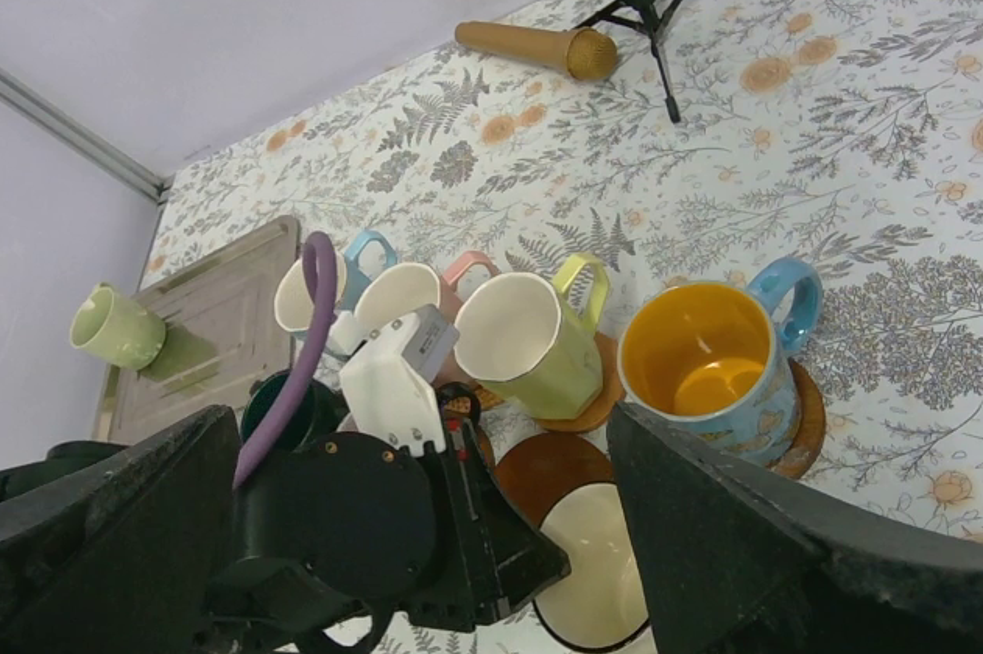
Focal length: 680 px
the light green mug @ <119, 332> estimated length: 118 mm.
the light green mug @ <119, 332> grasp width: 82 mm.
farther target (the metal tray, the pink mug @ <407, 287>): The metal tray.
